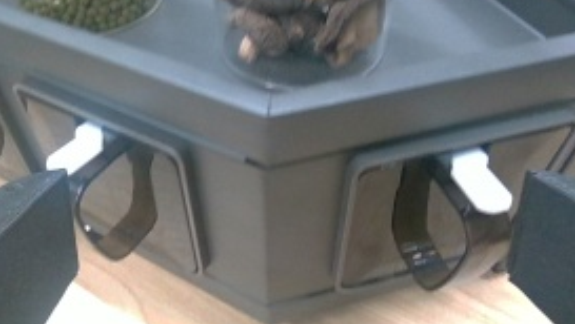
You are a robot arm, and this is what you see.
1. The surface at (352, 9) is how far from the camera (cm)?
Around 15.7 cm.
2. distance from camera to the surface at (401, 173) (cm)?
14.9 cm or so.
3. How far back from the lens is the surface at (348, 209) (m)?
It's roughly 0.154 m from the lens.
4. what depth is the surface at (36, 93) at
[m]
About 0.160 m.
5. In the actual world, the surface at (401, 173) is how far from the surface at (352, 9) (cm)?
My estimate is 5.8 cm.
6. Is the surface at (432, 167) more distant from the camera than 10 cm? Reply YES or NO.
YES
